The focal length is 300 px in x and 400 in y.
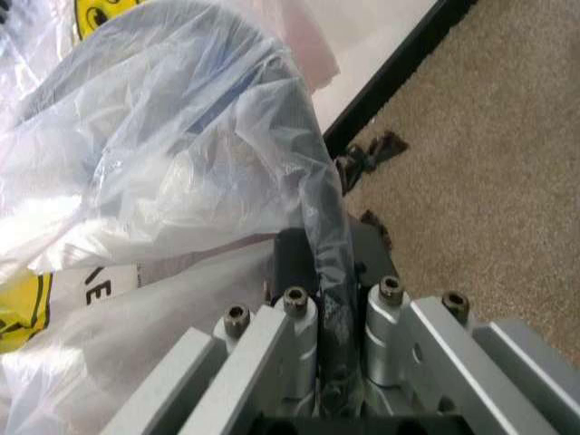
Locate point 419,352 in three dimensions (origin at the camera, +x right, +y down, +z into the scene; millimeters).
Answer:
(34, 26, 76)

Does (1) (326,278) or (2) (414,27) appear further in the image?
(2) (414,27)

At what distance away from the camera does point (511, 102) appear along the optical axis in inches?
14.65

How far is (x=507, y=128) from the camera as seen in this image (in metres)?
0.369

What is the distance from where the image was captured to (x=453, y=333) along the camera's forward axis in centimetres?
6.9

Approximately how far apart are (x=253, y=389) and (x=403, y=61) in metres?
0.487

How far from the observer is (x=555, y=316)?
0.299 m

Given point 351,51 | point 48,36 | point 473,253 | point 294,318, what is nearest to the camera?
point 294,318

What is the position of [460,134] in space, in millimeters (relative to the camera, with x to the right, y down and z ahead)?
(240, -88, 405)

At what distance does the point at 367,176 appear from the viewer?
490mm

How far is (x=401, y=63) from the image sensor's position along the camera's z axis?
1.507 feet

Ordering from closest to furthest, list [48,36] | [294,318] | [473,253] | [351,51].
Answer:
[294,318] < [48,36] < [473,253] < [351,51]

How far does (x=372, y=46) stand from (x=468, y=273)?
10.66 inches

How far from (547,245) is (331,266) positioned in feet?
1.140

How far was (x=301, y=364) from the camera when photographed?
8.6 cm

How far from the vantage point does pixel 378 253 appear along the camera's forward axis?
105 mm

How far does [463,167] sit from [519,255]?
0.353 feet

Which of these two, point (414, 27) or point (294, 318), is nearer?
point (294, 318)

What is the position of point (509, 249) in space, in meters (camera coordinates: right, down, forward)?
(0.258, 0.027, 0.338)

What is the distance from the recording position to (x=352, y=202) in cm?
49.8

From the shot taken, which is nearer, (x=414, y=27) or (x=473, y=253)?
(x=473, y=253)

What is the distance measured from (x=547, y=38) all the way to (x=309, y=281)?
0.451 metres

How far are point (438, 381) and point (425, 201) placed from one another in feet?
1.270
